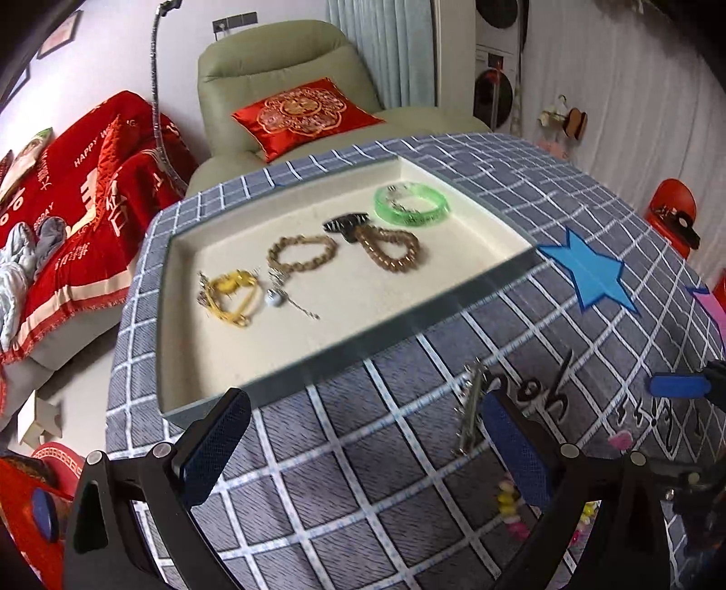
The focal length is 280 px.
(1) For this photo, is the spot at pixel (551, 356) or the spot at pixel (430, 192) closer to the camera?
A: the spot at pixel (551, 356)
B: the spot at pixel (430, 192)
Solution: A: the spot at pixel (551, 356)
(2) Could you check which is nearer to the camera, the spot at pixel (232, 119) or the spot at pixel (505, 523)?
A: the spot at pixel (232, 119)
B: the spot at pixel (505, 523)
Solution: B: the spot at pixel (505, 523)
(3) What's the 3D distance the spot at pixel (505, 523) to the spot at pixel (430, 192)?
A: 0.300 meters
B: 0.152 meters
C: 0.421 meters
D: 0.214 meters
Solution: A: 0.300 meters
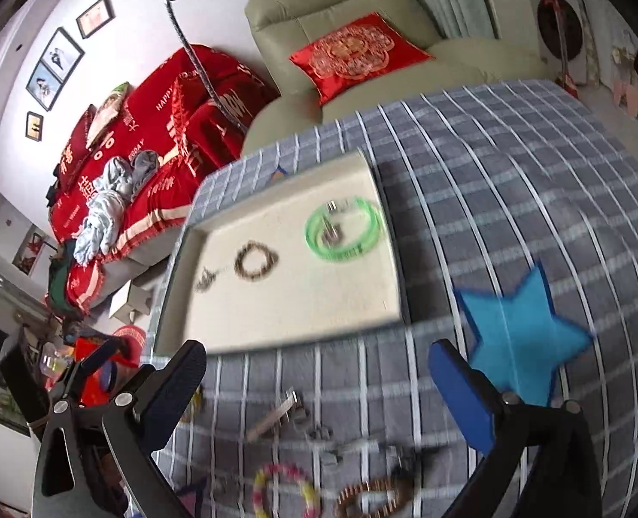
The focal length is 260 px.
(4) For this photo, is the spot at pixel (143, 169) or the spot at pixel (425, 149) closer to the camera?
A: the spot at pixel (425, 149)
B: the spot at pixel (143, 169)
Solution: A: the spot at pixel (425, 149)
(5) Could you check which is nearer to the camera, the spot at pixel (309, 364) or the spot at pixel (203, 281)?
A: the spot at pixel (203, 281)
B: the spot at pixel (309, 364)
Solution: B: the spot at pixel (309, 364)
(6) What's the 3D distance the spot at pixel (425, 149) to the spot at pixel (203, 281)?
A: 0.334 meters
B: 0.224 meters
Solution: A: 0.334 meters
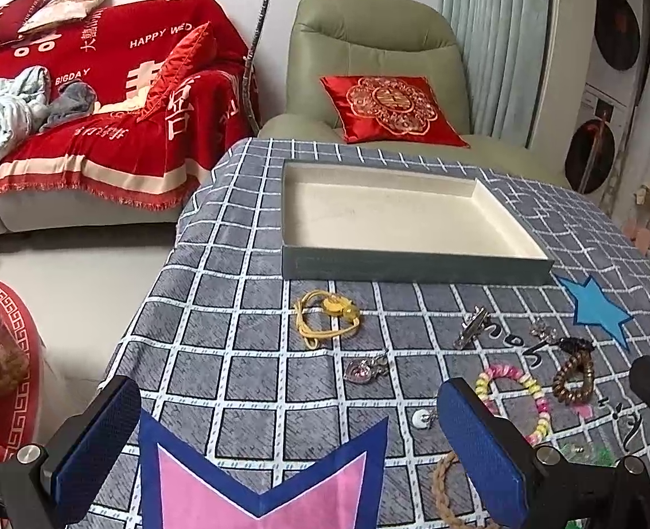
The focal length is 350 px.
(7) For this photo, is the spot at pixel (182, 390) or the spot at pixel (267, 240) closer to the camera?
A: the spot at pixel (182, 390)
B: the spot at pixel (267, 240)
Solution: A: the spot at pixel (182, 390)
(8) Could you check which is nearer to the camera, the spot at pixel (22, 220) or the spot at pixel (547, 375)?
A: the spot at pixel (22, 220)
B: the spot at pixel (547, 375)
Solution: B: the spot at pixel (547, 375)
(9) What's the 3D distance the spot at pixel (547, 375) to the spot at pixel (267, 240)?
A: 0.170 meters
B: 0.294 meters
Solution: B: 0.294 meters
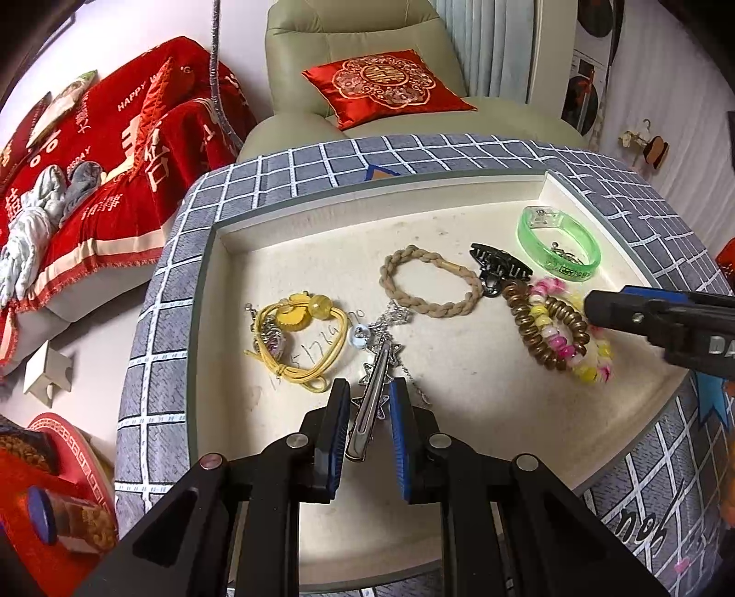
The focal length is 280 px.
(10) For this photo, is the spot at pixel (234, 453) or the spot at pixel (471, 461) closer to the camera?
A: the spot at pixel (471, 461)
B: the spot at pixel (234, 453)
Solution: A: the spot at pixel (471, 461)
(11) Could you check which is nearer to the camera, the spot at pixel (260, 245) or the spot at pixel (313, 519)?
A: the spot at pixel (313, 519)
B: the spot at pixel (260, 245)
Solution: A: the spot at pixel (313, 519)
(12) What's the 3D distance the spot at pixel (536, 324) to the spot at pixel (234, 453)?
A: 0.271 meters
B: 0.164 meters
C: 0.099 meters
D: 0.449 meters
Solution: B: 0.164 meters
